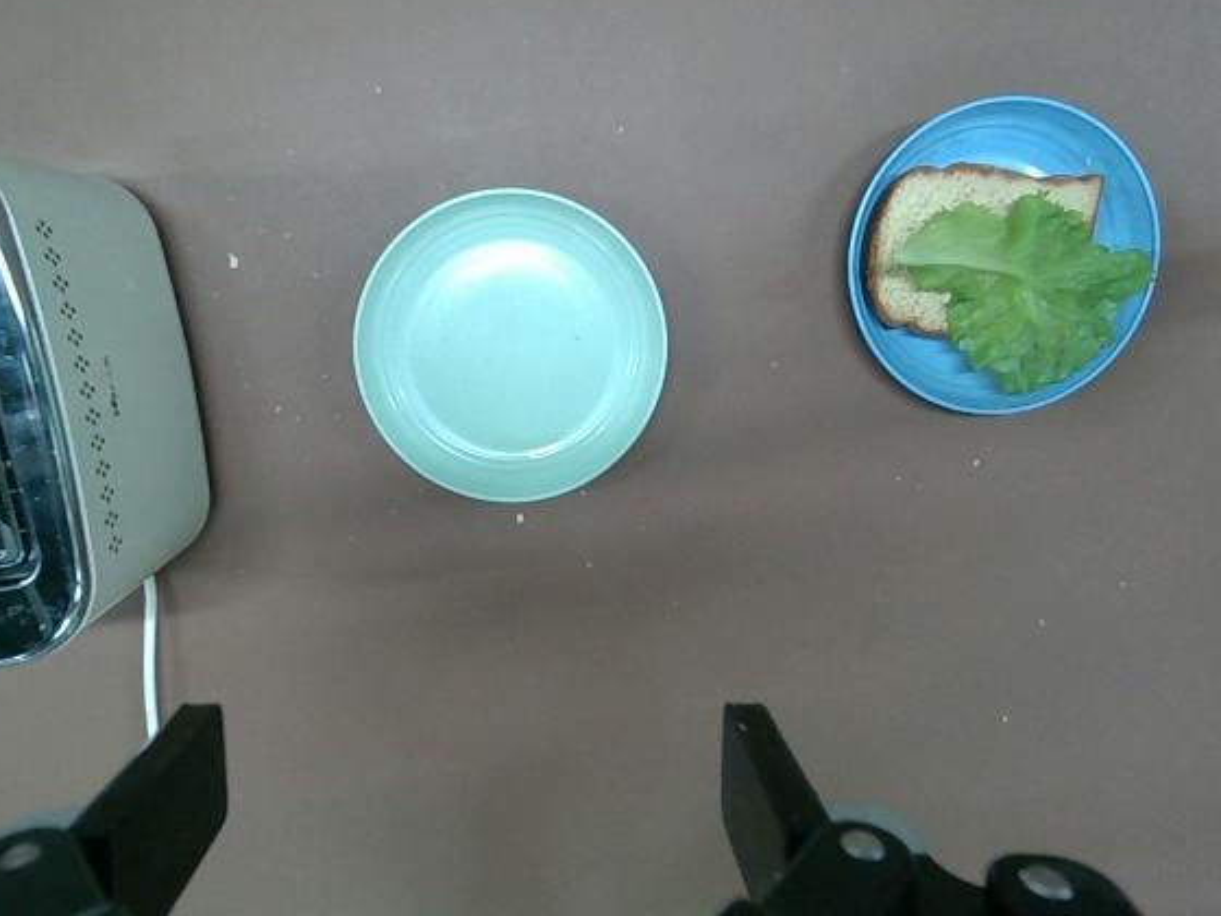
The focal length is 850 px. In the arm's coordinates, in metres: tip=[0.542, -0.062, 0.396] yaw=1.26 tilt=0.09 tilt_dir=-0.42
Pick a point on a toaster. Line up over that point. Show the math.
Toaster: pixel (112, 415)
Spot straight below the gripper: (520, 390)
Error right in the picture: about -0.208 m
Error up in the picture: about 0.011 m (as if seen from straight overhead; perspective puts the point's pixel below the landing spot)
Picture right, in the arm's axes = (cos(yaw), sin(yaw)) = (cos(1.26), sin(1.26)) = (0.306, 0.952)
Picture up, in the arm's axes = (-sin(yaw), cos(yaw)) = (-0.952, 0.306)
Move = error right * picture right + error up * picture up = -0.208 * (0.306, 0.952) + 0.011 * (-0.952, 0.306) = (-0.074, -0.195) m
Goal = tip + move = (0.542, -0.062) + (-0.074, -0.195) = (0.468, -0.257) m
Distance to move = sqrt((-0.074)^2 + (-0.195)^2) = 0.209 m
Lined up to begin with (within 0.02 m)? 0.209 >= 0.02, so no
